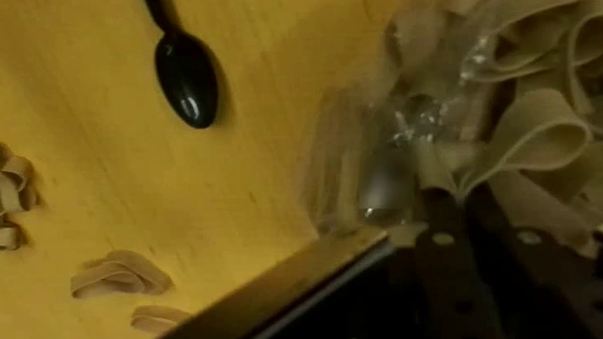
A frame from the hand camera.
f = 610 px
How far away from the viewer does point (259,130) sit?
It's about 38.3 cm away.

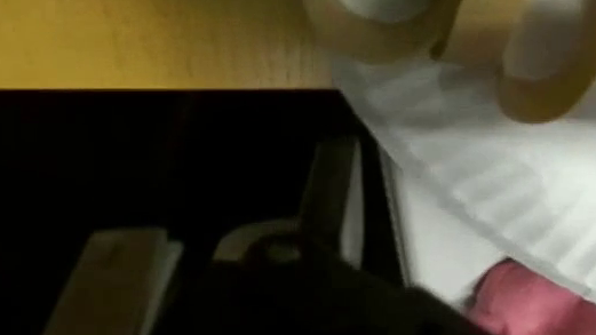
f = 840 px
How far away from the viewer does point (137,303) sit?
It's about 10.9 cm away.

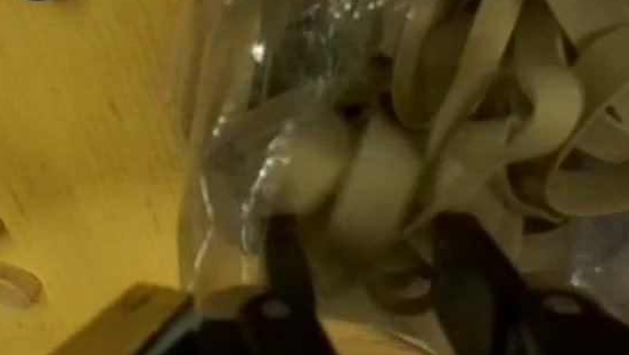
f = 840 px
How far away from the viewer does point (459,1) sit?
It's about 18.8 cm away.

